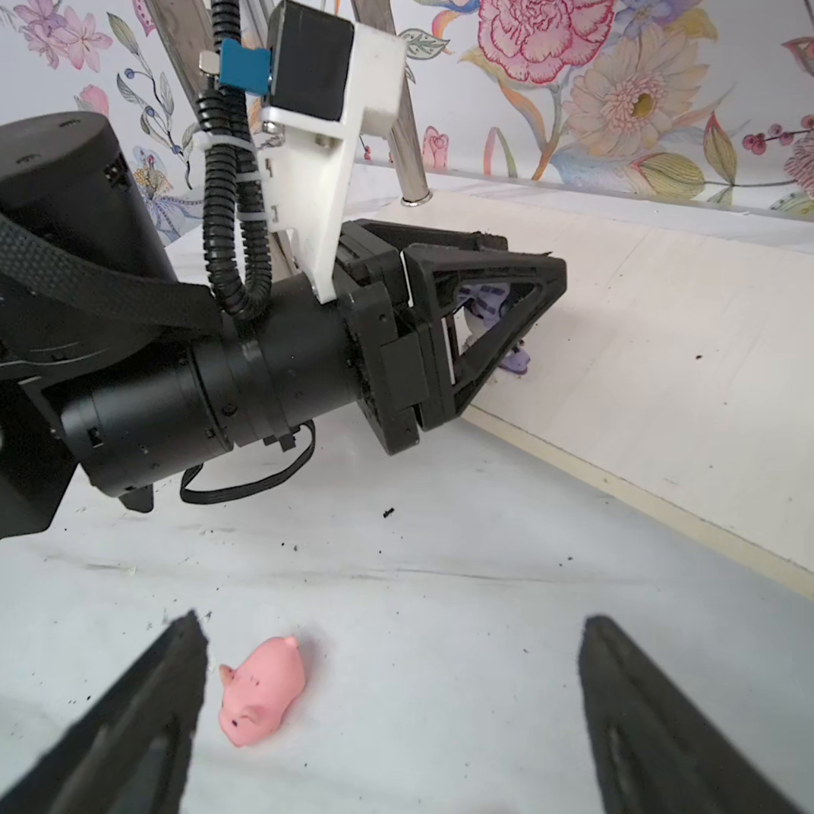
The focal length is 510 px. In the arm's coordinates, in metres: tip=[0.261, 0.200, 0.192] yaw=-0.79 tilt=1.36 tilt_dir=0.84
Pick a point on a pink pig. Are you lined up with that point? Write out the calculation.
Pink pig: at (260, 692)
Spot straight below the gripper: below the picture
Error right in the picture ≈ -0.100 m
Error up in the picture ≈ 0.053 m
Picture right, in the arm's axes = (cos(yaw), sin(yaw)) = (cos(-0.79), sin(-0.79)) = (0.704, -0.710)
Picture up, in the arm's axes = (-sin(yaw), cos(yaw)) = (0.710, 0.704)
Move = error right * picture right + error up * picture up = -0.100 * (0.704, -0.710) + 0.053 * (0.710, 0.704) = (-0.033, 0.108) m
New position = tip + move = (0.261, 0.200) + (-0.033, 0.108) = (0.228, 0.308) m
Length of the move = sqrt((-0.033)^2 + 0.108^2) = 0.113 m
Lined up (within 0.02 m)? 0.113 >= 0.02, so no
